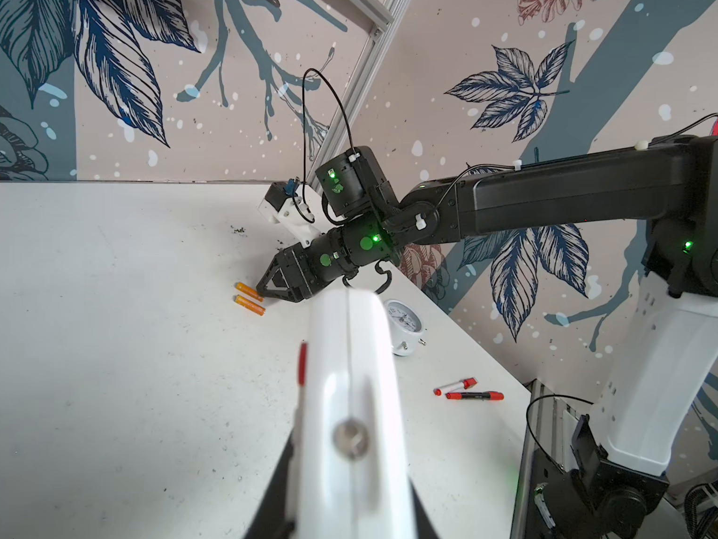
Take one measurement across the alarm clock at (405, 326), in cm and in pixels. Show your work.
Actual span ≈ 8.6 cm
Endpoints: (401, 301), (410, 353)
Span in pixels = √((410 − 401)² + (353 − 301)²) = 53 px
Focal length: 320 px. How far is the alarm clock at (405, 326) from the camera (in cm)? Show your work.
Distance = focal length × actual span ÷ span in pixels = 320 × 8.6 ÷ 53 = 51.9 cm
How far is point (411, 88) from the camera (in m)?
0.740
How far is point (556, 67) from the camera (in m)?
0.574
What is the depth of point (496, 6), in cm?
61.5
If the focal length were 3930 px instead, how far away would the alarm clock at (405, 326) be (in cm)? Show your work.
Distance = focal length × actual span ÷ span in pixels = 3930 × 8.6 ÷ 53 = 637.7 cm
